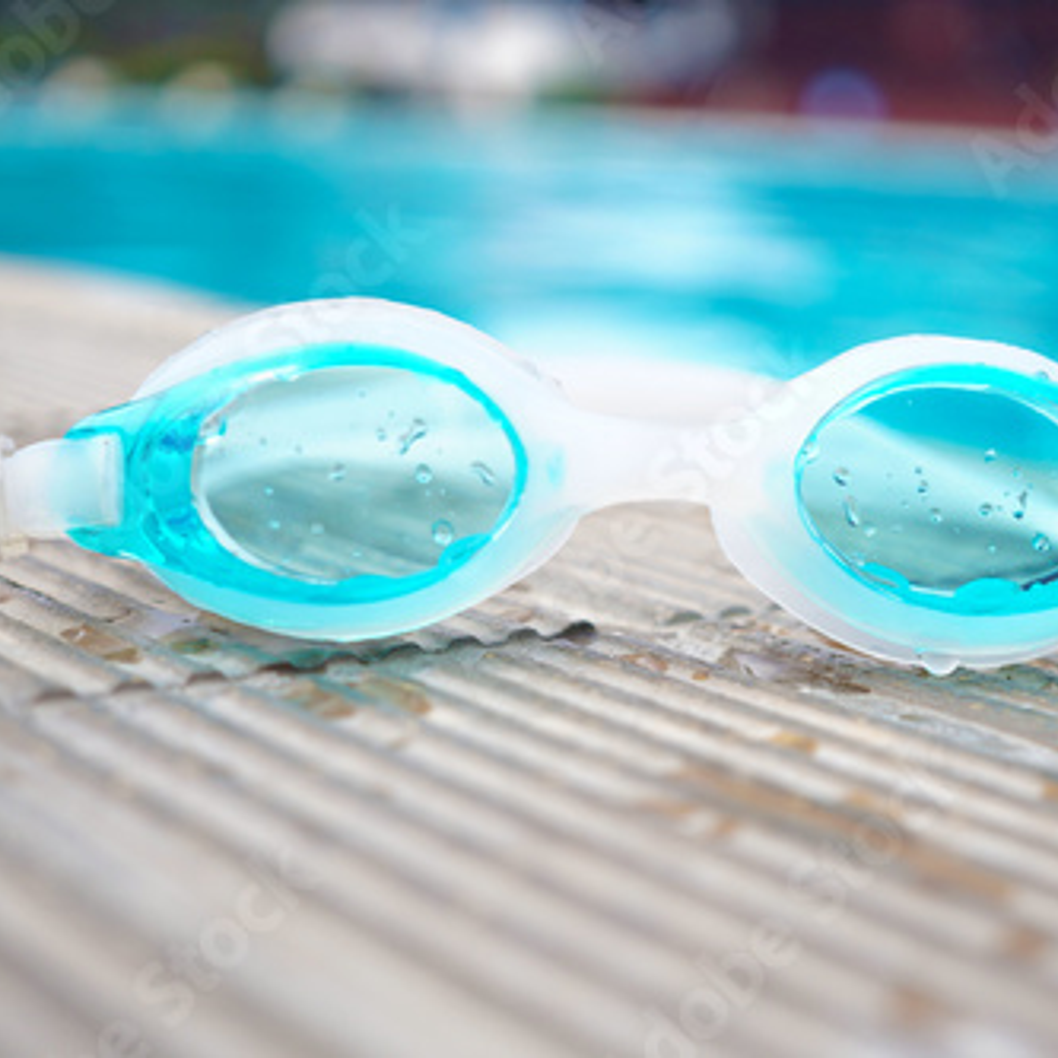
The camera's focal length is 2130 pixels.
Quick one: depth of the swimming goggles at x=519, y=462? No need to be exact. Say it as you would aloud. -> two hundred fifty-three millimetres
